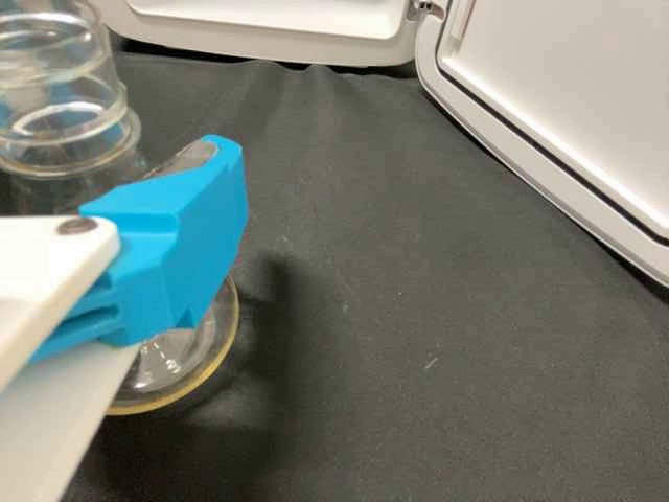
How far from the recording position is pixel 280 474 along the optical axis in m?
0.173

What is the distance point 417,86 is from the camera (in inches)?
14.91

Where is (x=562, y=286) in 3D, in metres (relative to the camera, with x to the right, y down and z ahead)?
(0.125, 0.018, 0.248)

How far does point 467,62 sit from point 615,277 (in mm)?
174

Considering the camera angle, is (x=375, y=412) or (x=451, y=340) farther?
(x=451, y=340)

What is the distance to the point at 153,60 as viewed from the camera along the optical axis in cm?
36.4

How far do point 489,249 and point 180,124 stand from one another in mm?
218

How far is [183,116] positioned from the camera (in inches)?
12.60

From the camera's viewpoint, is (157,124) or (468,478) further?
(157,124)

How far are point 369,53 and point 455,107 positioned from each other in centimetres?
9.1

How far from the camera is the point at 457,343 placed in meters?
0.219

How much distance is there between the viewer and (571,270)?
25.5 centimetres

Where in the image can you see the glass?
(63, 105)

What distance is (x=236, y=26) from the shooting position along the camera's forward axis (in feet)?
1.179

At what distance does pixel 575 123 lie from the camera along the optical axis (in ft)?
0.859

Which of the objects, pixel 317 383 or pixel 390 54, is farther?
pixel 390 54

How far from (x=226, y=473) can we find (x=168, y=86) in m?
0.281

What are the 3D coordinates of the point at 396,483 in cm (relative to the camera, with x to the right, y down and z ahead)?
(2.5, 8.8, 17.5)
